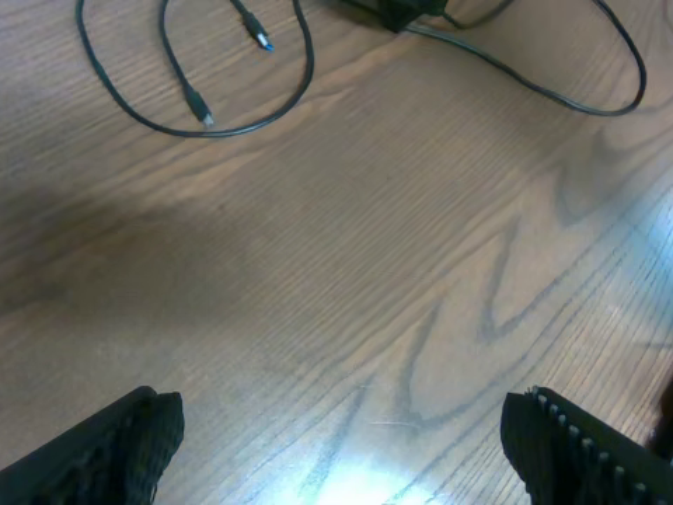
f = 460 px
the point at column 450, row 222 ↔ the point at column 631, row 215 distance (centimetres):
19.6
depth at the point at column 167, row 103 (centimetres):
35.4
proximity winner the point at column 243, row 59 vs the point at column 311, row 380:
point at column 311, row 380
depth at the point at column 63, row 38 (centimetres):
35.0
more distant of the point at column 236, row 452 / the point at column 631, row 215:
point at column 631, row 215
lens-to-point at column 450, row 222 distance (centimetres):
38.1
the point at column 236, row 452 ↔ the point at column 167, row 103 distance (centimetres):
26.0
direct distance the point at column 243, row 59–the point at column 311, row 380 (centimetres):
26.6
